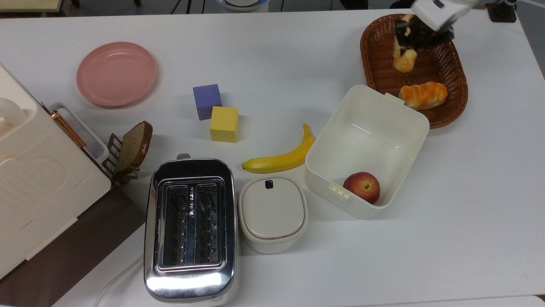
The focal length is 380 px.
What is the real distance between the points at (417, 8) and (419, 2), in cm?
0.9
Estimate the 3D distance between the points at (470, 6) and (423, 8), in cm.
9.0
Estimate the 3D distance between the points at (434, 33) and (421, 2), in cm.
13.5
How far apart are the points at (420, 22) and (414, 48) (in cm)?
10.8
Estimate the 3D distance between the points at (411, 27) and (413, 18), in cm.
1.8
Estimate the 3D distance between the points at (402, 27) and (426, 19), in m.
0.117
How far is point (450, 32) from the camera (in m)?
0.798
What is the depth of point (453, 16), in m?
0.680
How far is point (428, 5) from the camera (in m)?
0.668
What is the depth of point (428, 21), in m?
0.676
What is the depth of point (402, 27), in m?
0.793
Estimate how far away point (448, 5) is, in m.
0.664
